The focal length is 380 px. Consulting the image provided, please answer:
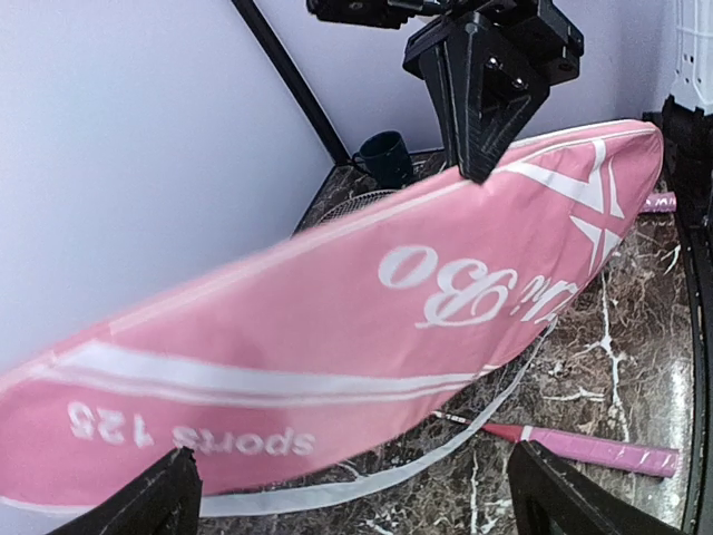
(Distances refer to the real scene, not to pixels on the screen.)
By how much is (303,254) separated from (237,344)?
1.91 inches

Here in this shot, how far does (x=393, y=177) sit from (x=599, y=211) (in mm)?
504

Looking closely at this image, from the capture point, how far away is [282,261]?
6.22 inches

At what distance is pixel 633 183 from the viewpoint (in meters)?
0.28

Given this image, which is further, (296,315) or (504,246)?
(504,246)

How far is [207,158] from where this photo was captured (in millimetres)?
663

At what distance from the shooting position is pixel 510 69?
0.569 ft

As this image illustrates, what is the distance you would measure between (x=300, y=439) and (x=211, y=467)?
4.9 centimetres

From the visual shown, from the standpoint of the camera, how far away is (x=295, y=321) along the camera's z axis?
16.9cm

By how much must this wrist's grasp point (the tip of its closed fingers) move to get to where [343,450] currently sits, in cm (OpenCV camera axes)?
(-0.4, 4.9, 10.8)

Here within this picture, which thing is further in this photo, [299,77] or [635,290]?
[299,77]

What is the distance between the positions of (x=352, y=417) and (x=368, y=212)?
0.11m

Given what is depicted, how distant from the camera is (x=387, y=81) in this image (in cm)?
76.0

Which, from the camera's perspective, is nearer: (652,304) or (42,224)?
(652,304)

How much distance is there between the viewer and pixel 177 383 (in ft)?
0.49

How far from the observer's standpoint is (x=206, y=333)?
0.494 ft

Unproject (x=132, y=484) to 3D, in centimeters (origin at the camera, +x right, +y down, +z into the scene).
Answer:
(-4.9, 4.9, 6.8)

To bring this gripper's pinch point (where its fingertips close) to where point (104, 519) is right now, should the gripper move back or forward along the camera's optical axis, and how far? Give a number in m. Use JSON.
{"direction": "back", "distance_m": 0.039}

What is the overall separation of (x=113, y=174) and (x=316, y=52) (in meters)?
0.51

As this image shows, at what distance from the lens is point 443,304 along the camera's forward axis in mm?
207

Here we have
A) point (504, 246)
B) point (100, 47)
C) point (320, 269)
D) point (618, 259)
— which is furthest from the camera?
point (100, 47)

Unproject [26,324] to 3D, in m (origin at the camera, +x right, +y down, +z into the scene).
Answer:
(-0.452, 0.079, 0.403)

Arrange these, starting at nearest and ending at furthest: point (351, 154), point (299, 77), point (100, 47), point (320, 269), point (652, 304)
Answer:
point (320, 269)
point (652, 304)
point (100, 47)
point (299, 77)
point (351, 154)

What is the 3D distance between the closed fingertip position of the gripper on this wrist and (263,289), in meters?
0.09

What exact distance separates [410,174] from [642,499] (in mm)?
669

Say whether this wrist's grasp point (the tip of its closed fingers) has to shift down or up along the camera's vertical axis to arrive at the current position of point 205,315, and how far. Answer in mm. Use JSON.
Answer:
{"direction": "up", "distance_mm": 35}

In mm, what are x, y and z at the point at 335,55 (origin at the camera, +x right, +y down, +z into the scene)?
(-25, -468, 749)
